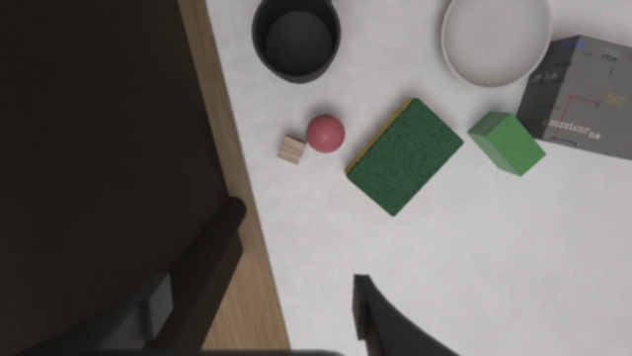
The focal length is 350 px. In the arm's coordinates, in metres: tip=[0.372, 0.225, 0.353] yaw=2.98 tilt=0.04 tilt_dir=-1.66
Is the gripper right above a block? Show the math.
Block: pixel (291, 148)
Spot straight below the gripper: (294, 159)
Offset right in the image: about -0.003 m
Offset up in the image: about 0.012 m
Image right, in the arm's axes = (cos(yaw), sin(yaw)) = (cos(2.98), sin(2.98)) = (-0.987, 0.161)
Image up, in the arm's axes = (-sin(yaw), cos(yaw)) = (-0.161, -0.987)
Move = offset right * image right + offset up * image up = -0.003 * (-0.987, 0.161) + 0.012 * (-0.161, -0.987) = (0.001, -0.012) m
New position = tip + move = (0.372, 0.225) + (0.001, -0.012) = (0.373, 0.213) m
Length of the move = sqrt(0.001^2 + (-0.012)^2) = 0.012 m
Lined up (within 0.02 m)? 0.012 < 0.02, so yes
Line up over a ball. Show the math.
Ball: pixel (325, 133)
Spot straight below the gripper: (294, 159)
Offset right in the image: about 0.031 m
Offset up in the image: about 0.031 m
Image right, in the arm's axes = (cos(yaw), sin(yaw)) = (cos(2.98), sin(2.98)) = (-0.987, 0.161)
Image up, in the arm's axes = (-sin(yaw), cos(yaw)) = (-0.161, -0.987)
Move = offset right * image right + offset up * image up = 0.031 * (-0.987, 0.161) + 0.031 * (-0.161, -0.987) = (-0.036, -0.026) m
New position = tip + move = (0.372, 0.225) + (-0.036, -0.026) = (0.336, 0.199) m
Length of the move = sqrt((-0.036)^2 + (-0.026)^2) = 0.044 m
Lined up already (within 0.02 m)? 0.044 >= 0.02, so no
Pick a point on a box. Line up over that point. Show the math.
Box: pixel (582, 97)
Spot straight below the gripper: (294, 159)
Offset right in the image: about 0.275 m
Offset up in the image: about 0.070 m
Image right, in the arm's axes = (cos(yaw), sin(yaw)) = (cos(2.98), sin(2.98)) = (-0.987, 0.161)
Image up, in the arm's axes = (-sin(yaw), cos(yaw)) = (-0.161, -0.987)
Move = offset right * image right + offset up * image up = 0.275 * (-0.987, 0.161) + 0.070 * (-0.161, -0.987) = (-0.283, -0.025) m
New position = tip + move = (0.372, 0.225) + (-0.283, -0.025) = (0.089, 0.200) m
Length of the move = sqrt((-0.283)^2 + (-0.025)^2) = 0.284 m
Lined up already (within 0.02 m)? 0.284 >= 0.02, so no
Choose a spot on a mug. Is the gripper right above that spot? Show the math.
Mug: pixel (296, 38)
Spot straight below the gripper: (294, 159)
Offset right in the image: about 0.002 m
Offset up in the image: about 0.127 m
Image right, in the arm's axes = (cos(yaw), sin(yaw)) = (cos(2.98), sin(2.98)) = (-0.987, 0.161)
Image up, in the arm's axes = (-sin(yaw), cos(yaw)) = (-0.161, -0.987)
Move = offset right * image right + offset up * image up = 0.002 * (-0.987, 0.161) + 0.127 * (-0.161, -0.987) = (-0.022, -0.125) m
New position = tip + move = (0.372, 0.225) + (-0.022, -0.125) = (0.350, 0.100) m
Length of the move = sqrt((-0.022)^2 + (-0.125)^2) = 0.127 m
Lined up (within 0.02 m)? 0.127 >= 0.02, so no
